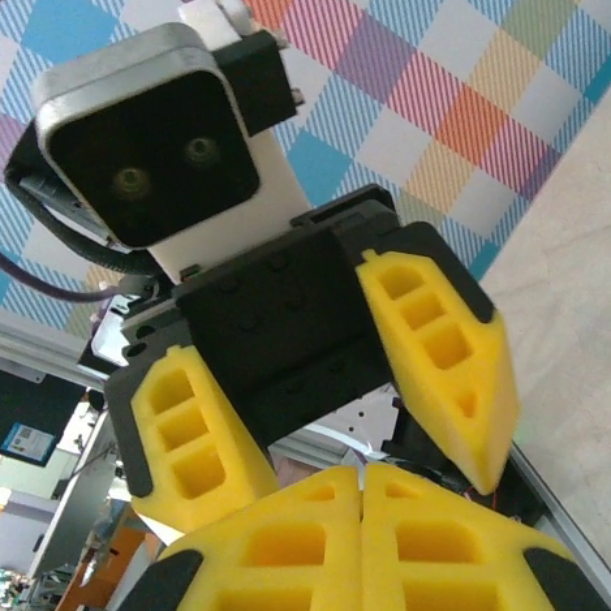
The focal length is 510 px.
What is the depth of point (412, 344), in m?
0.125
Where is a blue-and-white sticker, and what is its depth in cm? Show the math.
Pixel: (26, 442)
Edges: (8, 435), (48, 450)
Size in pixels = √((48 − 8)² + (450 − 435)²) = 43 px
True size ≈ 6.6 cm
Distance = focal length × true size / size in pixels = 510 × 6.6 / 43 = 78.3 cm
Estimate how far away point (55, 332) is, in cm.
76.7
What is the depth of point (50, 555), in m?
0.873
